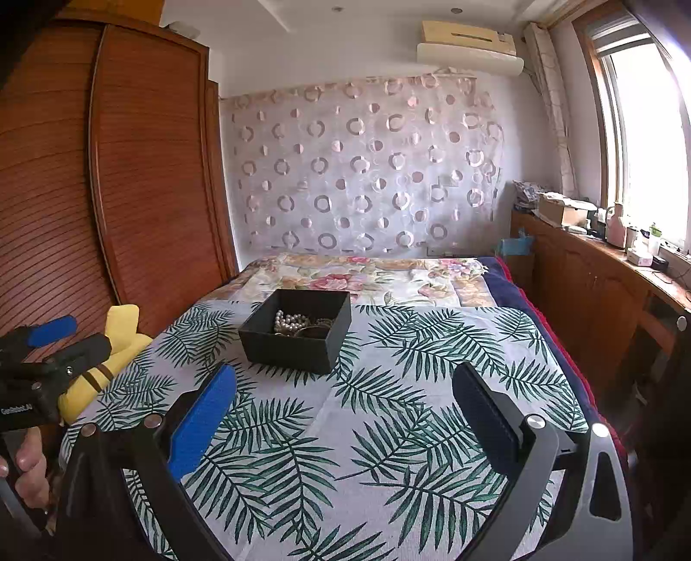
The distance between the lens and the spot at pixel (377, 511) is 16.5 cm.
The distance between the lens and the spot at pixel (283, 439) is 24.2 cm.
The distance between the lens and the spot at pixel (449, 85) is 150.7 cm.
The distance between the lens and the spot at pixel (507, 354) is 31.6 cm.
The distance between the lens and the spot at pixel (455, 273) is 127.8 cm.
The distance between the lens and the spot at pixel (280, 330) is 40.4 cm.
